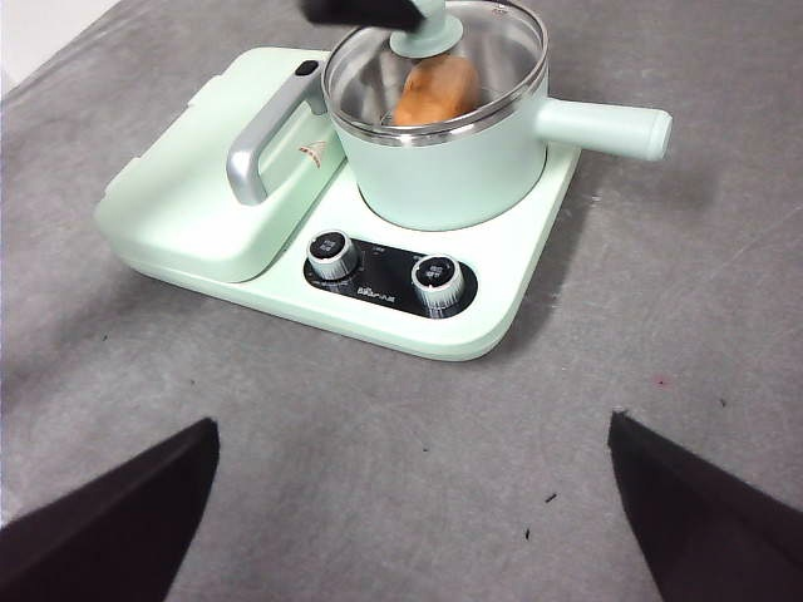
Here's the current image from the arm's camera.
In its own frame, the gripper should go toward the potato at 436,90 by 2 cm right and 6 cm up.
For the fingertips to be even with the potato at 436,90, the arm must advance 30 cm.
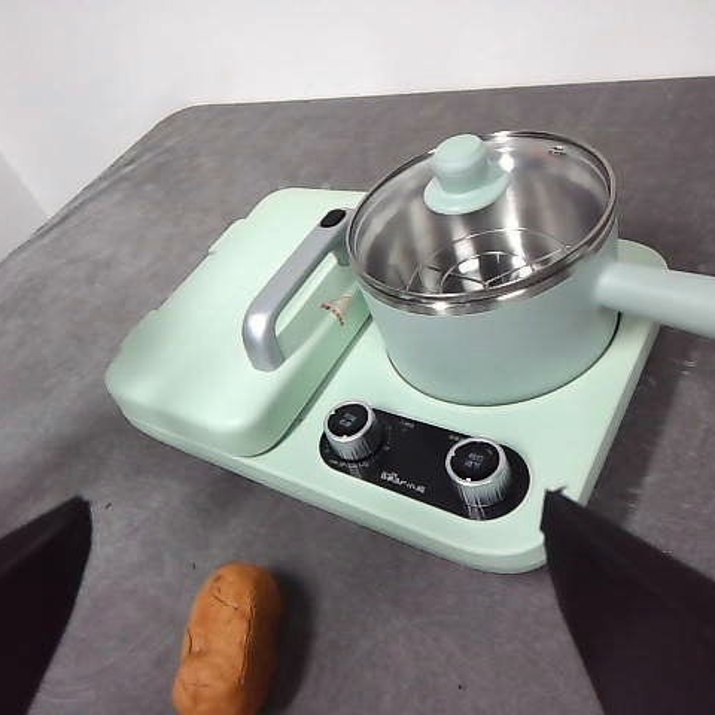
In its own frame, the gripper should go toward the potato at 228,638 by 5 cm left and 21 cm down.
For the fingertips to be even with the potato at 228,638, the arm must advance 19 cm.
